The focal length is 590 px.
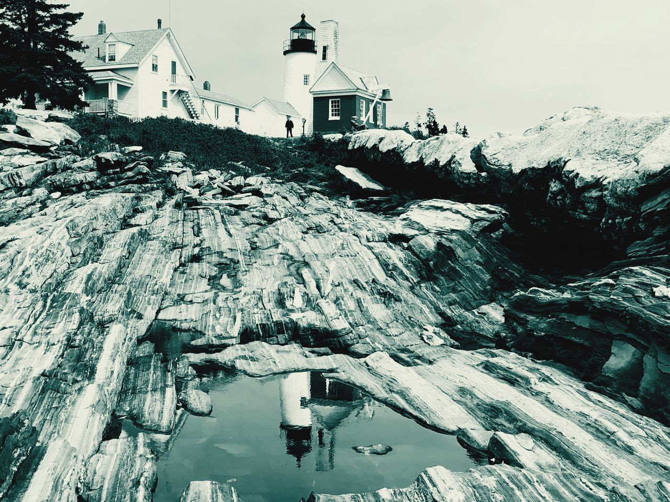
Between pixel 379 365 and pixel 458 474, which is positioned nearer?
pixel 458 474

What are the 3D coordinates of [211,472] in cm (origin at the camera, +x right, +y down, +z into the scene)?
(-199, 356, 942)

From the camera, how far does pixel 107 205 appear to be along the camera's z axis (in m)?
18.9

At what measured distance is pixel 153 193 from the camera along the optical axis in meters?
21.7

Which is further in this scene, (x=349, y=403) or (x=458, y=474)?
(x=349, y=403)

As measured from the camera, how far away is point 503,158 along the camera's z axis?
17734mm

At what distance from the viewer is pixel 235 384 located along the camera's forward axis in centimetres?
1283

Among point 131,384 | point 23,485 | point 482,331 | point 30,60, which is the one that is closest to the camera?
point 23,485

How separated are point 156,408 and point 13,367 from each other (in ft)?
8.84

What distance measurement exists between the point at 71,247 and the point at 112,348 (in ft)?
15.9

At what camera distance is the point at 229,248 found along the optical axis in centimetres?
1834

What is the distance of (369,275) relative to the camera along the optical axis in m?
17.5

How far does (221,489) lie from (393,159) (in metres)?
18.6

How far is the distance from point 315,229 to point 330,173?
386 inches

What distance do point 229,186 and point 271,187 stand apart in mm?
1783

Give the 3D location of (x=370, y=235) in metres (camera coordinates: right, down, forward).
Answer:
(1.20, -0.52, 19.59)

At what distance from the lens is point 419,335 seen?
49.7 ft

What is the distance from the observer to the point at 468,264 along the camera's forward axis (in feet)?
59.0

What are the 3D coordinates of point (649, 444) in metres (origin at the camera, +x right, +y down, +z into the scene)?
(4.90, 3.02, 9.15)

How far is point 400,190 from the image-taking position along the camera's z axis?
82.9 ft

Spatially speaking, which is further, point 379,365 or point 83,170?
point 83,170

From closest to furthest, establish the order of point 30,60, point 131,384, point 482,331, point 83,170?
point 131,384, point 482,331, point 83,170, point 30,60

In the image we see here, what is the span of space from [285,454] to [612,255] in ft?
32.3
